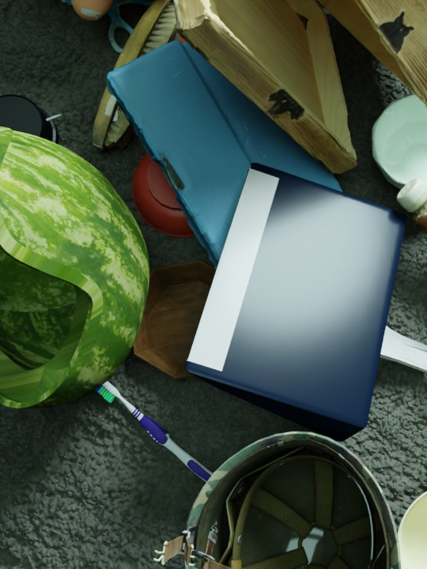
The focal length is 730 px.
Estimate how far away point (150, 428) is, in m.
0.759
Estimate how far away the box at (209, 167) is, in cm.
75.6
